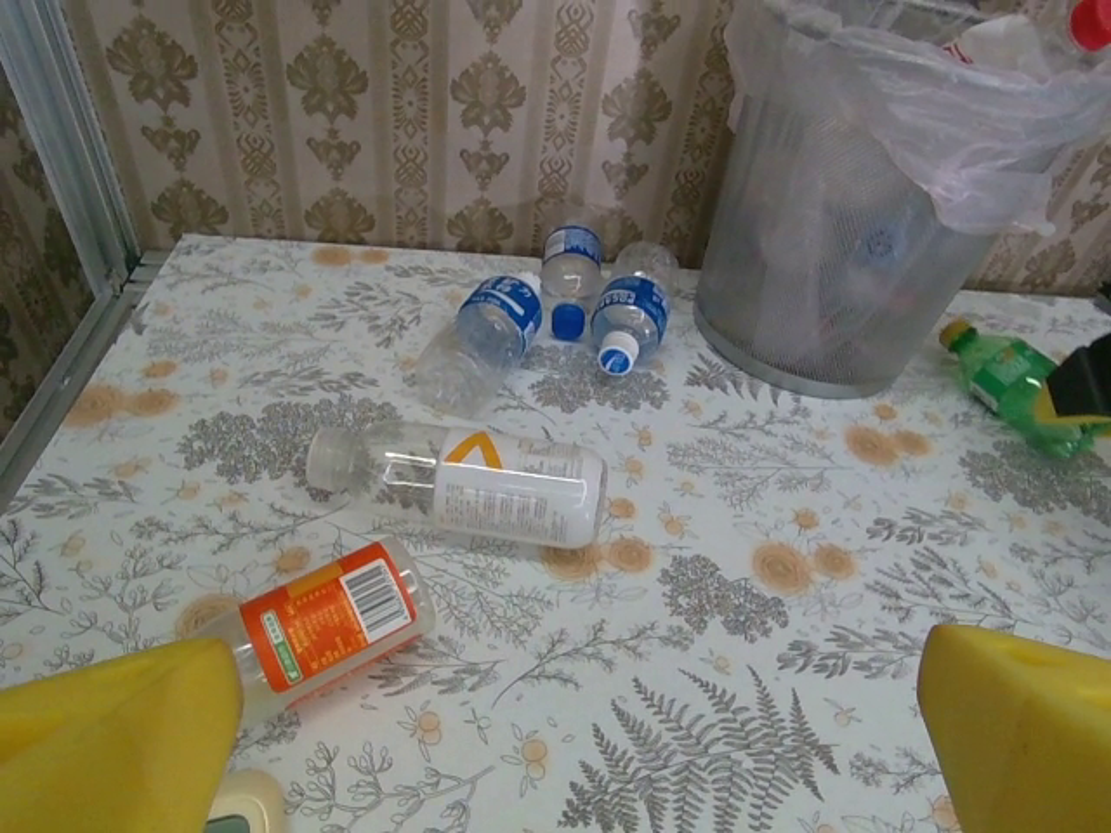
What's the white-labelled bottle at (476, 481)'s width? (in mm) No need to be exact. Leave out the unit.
62

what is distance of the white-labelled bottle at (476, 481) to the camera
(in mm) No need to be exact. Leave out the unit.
409

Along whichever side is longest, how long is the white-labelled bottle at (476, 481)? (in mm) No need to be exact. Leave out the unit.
186

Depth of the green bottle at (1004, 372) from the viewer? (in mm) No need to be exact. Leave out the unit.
603

